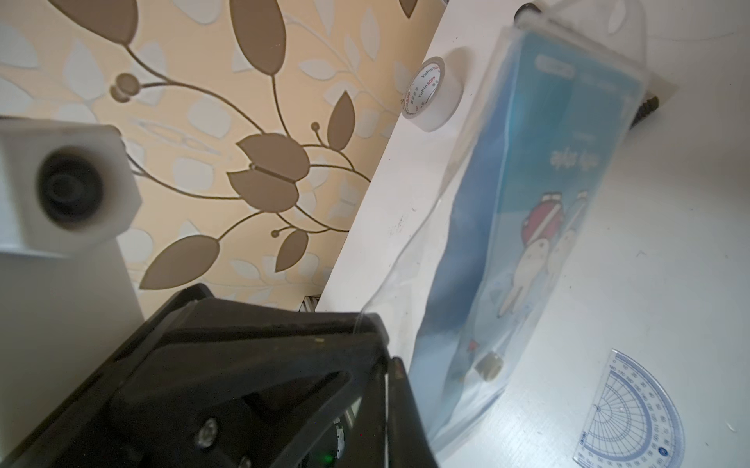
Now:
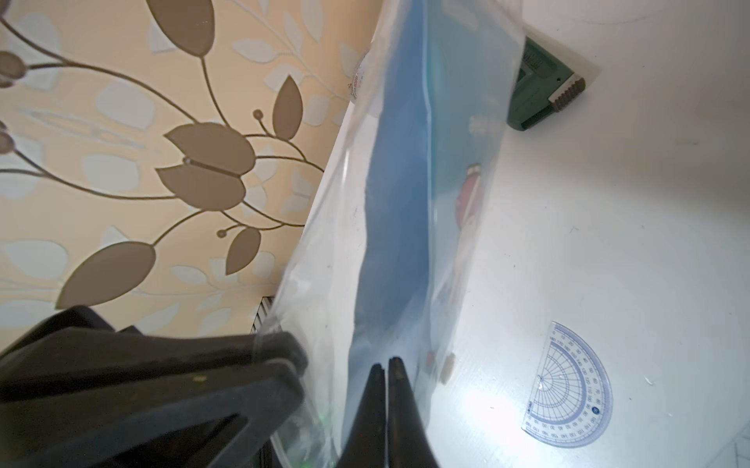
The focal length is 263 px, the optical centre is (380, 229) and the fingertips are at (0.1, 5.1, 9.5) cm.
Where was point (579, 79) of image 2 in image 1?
[652, 98]
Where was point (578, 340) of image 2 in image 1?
[643, 372]
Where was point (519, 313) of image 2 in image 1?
[575, 337]
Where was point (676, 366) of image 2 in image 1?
out of view
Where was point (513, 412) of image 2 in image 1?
[564, 441]
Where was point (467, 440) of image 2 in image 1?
[510, 463]
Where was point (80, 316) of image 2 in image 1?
[203, 292]
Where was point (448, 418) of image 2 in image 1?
[489, 437]
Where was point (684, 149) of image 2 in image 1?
out of view
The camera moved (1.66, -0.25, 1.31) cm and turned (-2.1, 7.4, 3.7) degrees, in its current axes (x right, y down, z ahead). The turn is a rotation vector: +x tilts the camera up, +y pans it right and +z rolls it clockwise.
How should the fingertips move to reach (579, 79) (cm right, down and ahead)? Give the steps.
In image 1: (652, 98)
Lens distortion: small
Corrected for the turn = (652, 98) rotated by (2.1, -7.4, -3.7) degrees = (586, 86)
Parallax in x = 586 − 579 = 7 px, too small to triangulate
Depth by eye ≈ 21.9 cm
Right of the camera ≈ 16.6 cm
Down from the camera ≈ -11.7 cm
From the fingertips = (right, down, depth) − fingertips = (16.6, -11.7, 21.9) − (0.1, 5.1, 9.5) = (16.5, -16.8, 12.4) cm
Between the fingers? no
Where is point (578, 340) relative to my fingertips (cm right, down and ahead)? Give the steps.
In image 1: (643, 372)
Lens distortion: small
Corrected for the turn = (643, 372) rotated by (2.1, -7.4, -3.7) degrees = (586, 331)
Parallax in y = 331 − 340 = -9 px, too small to triangulate
Depth by eye ≈ 20.5 cm
Right of the camera ≈ 15.4 cm
Down from the camera ≈ 8.1 cm
From the fingertips = (right, down, depth) − fingertips = (15.4, 8.1, 20.5) − (0.1, 5.1, 9.5) = (15.3, 3.0, 11.0) cm
Between the fingers? no
